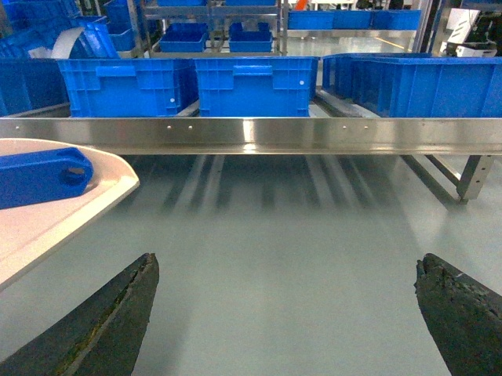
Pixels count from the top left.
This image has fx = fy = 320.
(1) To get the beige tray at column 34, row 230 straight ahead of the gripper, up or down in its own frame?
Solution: down
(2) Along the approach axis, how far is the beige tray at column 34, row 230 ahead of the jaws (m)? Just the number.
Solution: 0.144
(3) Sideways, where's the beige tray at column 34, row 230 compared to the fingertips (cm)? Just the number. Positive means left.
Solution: 21.1
